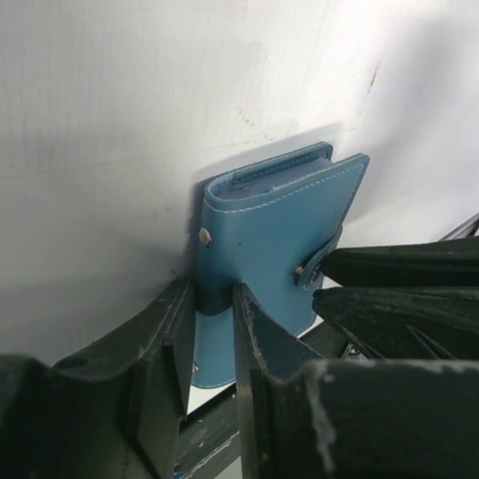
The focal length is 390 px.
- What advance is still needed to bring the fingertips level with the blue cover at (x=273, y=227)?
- The blue cover is 12 mm ahead.
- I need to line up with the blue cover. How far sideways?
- About 22 mm to the right, I think.
